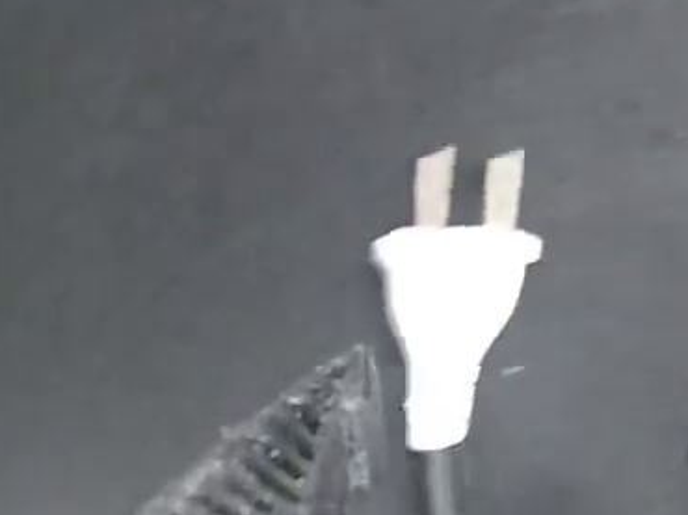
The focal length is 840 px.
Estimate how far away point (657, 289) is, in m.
0.16
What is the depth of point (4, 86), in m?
0.13
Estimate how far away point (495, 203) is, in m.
0.15
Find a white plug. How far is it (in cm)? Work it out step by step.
Location: (450, 277)
Opposite edges: (387, 309), (521, 283)
Size in the image = √((521 − 387)² + (309 − 283)²) = 136 px
Physical size ≈ 2.5 cm
Distance from the camera = focal length × physical size / size in the image = 840 × 2.5 / 136 = 15.4 cm
